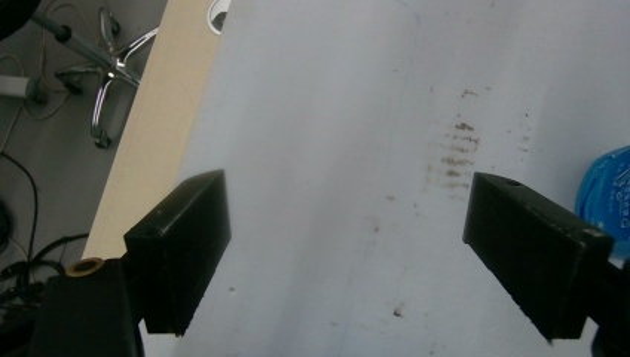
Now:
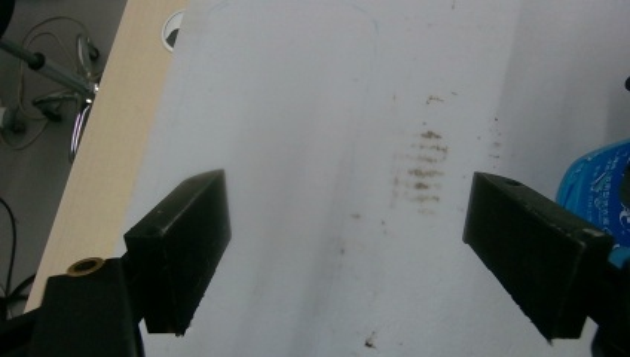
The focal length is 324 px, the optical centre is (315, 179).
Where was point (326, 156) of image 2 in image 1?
[364, 142]
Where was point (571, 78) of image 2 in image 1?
[602, 79]
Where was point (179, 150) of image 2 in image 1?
[225, 129]
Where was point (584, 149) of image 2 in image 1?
[609, 147]
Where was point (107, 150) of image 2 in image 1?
[154, 126]
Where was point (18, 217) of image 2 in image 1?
[40, 186]
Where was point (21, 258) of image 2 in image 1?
[43, 224]
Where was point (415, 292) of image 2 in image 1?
[441, 269]
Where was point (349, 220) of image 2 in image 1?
[384, 202]
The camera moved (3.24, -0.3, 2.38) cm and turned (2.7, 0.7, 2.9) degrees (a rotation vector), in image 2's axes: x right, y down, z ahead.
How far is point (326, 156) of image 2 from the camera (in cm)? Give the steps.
In image 1: (364, 142)
Lens distortion: small
Corrected for the turn = (364, 142) rotated by (-2.7, -0.7, -2.9) degrees = (358, 155)
Disparity in x = 358 - 326 = 32 px
Pixels from centre = 358 - 315 = 43 px
Depth = (focal length × move right - pixels from centre × move ahead) / disparity = (324 × 3.24 - 43 × 2.38) / 32 = (1049.76 - 102.34) / 32 = 947.42 / 32 = 29.6 cm
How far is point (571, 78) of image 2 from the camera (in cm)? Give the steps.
In image 1: (602, 79)
Lens distortion: small
Corrected for the turn = (602, 79) rotated by (-2.7, -0.7, -2.9) degrees = (586, 83)
Disparity in x = 586 - 571 = 15 px
Pixels from centre = 586 - 315 = 271 px
Depth = (focal length × move right - pixels from centre × move ahead) / disparity = (324 × 3.24 - 271 × 2.38) / 15 = (1049.76 - 644.98) / 15 = 404.78 / 15 = 27.0 cm
